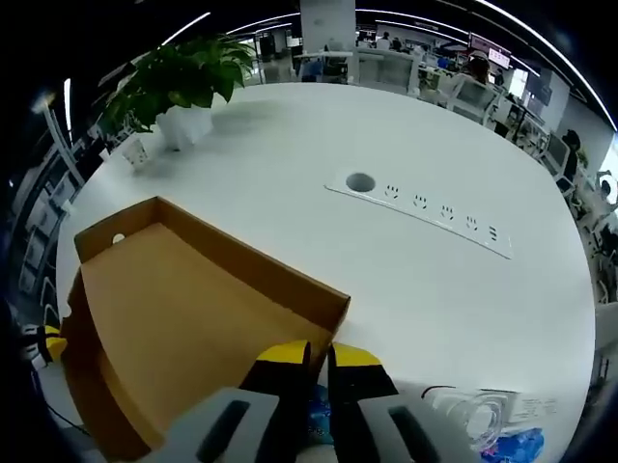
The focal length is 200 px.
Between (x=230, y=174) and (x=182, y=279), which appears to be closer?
(x=182, y=279)

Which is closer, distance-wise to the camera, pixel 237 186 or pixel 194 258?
pixel 194 258

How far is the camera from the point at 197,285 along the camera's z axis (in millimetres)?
176

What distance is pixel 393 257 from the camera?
0.691 feet

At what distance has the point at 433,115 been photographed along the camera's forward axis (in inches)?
17.45

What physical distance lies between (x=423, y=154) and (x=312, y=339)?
1.171ft

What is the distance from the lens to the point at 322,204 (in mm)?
255

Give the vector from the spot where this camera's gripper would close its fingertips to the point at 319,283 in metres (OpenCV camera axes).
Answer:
(-0.011, -0.030, 0.017)

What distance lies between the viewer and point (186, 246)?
0.684ft

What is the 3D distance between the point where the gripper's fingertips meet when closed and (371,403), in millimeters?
74

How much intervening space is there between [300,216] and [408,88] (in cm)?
153.9

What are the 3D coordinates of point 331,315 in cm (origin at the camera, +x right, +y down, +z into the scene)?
(1.0, 5.3, 15.1)

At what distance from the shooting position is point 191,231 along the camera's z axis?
0.648 ft

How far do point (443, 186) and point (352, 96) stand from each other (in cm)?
45.1

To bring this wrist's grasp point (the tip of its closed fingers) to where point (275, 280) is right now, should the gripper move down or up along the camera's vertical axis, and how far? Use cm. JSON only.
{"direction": "up", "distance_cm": 2.9}

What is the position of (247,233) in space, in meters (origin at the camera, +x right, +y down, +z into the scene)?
(-0.086, -0.017, 0.237)

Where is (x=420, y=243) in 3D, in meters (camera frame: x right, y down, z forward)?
(0.119, -0.005, 0.218)

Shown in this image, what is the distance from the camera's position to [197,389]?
110 mm

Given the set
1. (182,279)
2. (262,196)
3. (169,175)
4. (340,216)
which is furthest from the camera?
(169,175)

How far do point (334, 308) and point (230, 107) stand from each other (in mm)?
740

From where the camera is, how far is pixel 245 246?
0.532ft

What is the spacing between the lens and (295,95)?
20.94 inches

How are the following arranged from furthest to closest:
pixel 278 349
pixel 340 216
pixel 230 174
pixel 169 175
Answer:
pixel 169 175 > pixel 230 174 > pixel 340 216 > pixel 278 349

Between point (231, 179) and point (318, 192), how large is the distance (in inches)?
5.89

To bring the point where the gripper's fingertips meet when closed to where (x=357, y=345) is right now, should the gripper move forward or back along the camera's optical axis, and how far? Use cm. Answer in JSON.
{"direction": "forward", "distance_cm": 3.8}

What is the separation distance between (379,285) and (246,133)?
420 millimetres

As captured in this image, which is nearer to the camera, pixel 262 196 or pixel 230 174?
pixel 262 196
